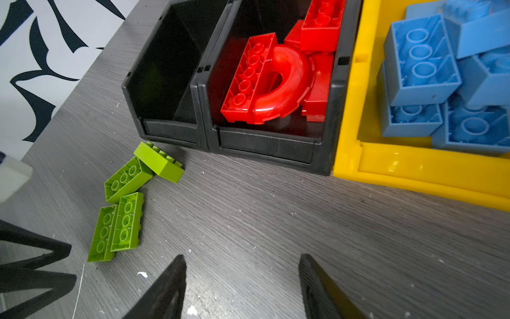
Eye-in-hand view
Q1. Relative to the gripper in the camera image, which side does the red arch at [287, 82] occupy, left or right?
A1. right

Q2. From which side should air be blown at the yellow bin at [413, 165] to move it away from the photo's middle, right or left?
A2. left

